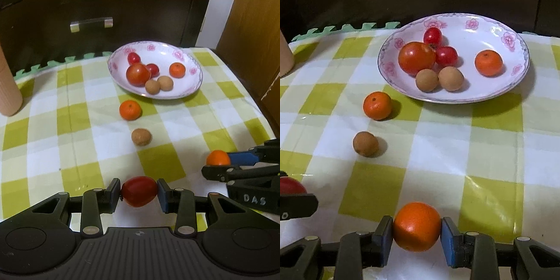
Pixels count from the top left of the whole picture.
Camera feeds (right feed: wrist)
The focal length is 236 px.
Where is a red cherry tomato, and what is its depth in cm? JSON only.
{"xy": [286, 185], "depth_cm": 16.7}
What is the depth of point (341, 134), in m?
0.262
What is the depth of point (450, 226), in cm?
12.2
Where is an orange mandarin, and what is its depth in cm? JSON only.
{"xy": [417, 227], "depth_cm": 13.2}
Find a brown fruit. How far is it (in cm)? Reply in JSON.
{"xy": [365, 143], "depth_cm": 22.7}
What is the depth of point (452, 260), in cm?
10.0
